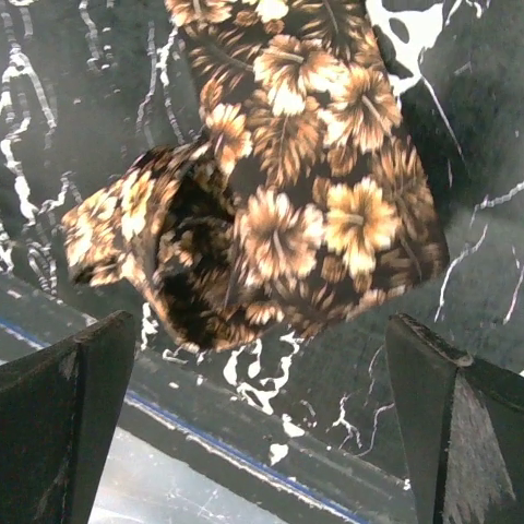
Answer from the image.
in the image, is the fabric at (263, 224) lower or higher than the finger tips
higher
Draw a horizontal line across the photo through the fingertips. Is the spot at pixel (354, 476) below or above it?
below
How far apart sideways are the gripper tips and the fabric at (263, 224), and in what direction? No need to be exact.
2mm to the right
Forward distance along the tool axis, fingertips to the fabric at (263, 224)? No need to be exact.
about 32mm
